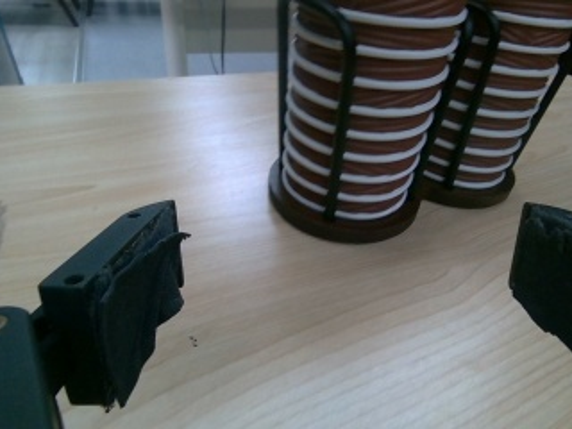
Q1. Give me the depth of point (413, 174).
A1. roughly 9.9in

Q2. Is point (20, 140) nearer the camera than point (40, 36) is? Answer yes or no.
A2. yes

Q3. Camera distance of point (304, 213)?
A3. roughly 9.6in

Q4. Tell which is farther away: point (317, 168) or point (533, 288).
A4. point (317, 168)

Q5. Give the 3D distance separating point (413, 174) and point (40, 36).
A5. roughly 124.7in

